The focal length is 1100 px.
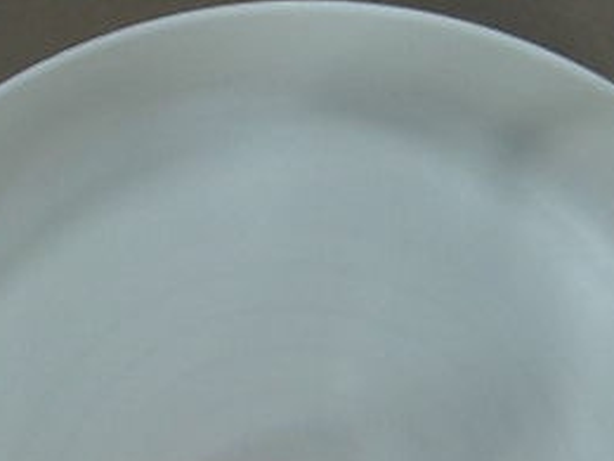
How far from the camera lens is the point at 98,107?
0.181m

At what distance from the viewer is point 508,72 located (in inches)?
7.22

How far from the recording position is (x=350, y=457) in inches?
7.33

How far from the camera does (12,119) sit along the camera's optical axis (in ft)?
0.583

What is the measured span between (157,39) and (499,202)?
6.4 centimetres

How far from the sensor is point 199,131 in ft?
0.611

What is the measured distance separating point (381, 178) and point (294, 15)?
0.032 meters

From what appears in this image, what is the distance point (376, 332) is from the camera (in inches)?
7.43

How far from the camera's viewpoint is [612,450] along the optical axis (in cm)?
18.9

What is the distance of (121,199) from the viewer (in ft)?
0.613

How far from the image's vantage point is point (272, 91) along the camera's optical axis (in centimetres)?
18.5

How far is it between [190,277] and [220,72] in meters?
0.035

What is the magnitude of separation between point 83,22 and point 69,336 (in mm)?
57

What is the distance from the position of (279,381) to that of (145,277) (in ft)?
0.095

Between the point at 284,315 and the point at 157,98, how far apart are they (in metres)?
0.043

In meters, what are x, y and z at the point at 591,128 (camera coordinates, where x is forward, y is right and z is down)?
(0.184, 0.046, -0.017)

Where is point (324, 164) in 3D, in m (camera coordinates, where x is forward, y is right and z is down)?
(0.189, 0.003, -0.011)

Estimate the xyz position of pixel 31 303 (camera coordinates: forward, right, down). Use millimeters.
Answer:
(185, -47, 13)
